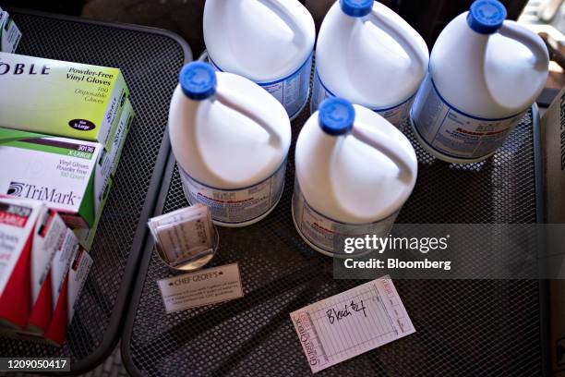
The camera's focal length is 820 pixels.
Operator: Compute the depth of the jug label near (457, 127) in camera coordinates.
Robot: Seen from the camera, the jug label near (457, 127) lies at a depth of 117.0 cm.
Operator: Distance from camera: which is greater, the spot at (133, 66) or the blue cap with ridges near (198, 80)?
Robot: Out of the spot at (133, 66) and the blue cap with ridges near (198, 80), the one further from the camera is the spot at (133, 66).
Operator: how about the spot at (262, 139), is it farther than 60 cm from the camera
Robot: Yep.
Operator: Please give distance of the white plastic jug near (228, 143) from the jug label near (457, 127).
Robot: The jug label near (457, 127) lies at a distance from the white plastic jug near (228, 143) of about 33.8 cm.
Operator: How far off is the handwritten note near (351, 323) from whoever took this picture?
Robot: The camera is separated from the handwritten note near (351, 323) by 119.1 cm.
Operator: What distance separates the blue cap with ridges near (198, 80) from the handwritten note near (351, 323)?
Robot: The direct distance between the blue cap with ridges near (198, 80) and the handwritten note near (351, 323) works out to 42.5 cm.
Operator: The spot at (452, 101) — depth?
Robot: Relative to the camera, the spot at (452, 101) sits at a depth of 113.9 cm.
